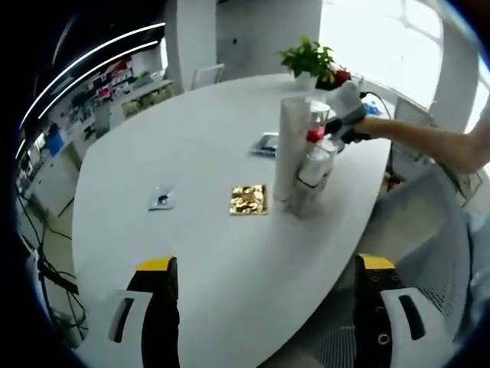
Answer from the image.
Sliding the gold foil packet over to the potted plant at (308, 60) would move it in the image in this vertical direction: up.
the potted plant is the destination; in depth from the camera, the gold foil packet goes farther
